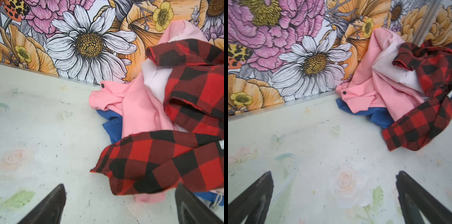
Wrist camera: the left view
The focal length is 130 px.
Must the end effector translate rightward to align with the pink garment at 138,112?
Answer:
Yes.
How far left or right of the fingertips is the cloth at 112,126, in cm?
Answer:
left 1.7
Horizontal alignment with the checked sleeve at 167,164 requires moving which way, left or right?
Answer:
right
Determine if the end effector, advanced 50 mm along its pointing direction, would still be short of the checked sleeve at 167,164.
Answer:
Yes.
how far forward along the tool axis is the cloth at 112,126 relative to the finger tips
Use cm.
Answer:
23.2
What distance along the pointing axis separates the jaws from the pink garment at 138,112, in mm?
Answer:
197
